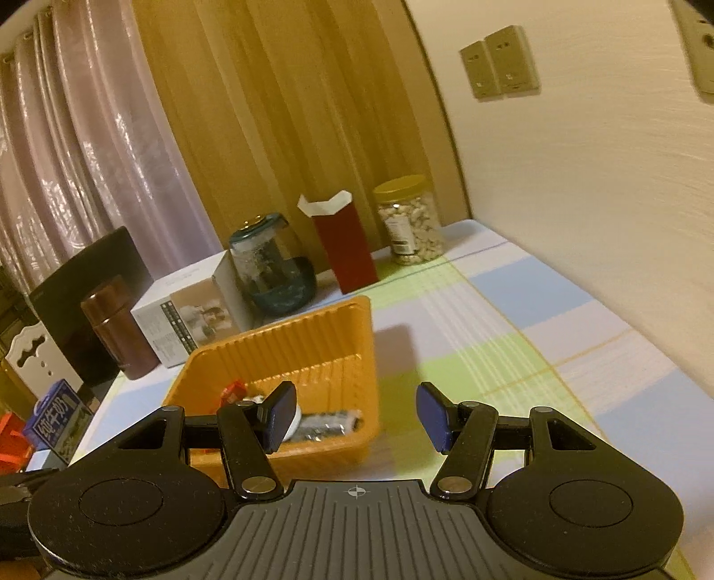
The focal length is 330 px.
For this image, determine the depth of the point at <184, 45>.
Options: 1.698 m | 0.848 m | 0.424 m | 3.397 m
0.424 m
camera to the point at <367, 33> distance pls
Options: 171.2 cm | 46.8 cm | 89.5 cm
46.8 cm
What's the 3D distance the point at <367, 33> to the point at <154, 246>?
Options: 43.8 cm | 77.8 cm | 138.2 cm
138.2 cm
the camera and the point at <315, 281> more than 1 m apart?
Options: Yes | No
No
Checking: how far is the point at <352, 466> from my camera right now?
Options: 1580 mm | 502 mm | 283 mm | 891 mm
283 mm
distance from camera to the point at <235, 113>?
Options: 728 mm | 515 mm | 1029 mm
515 mm
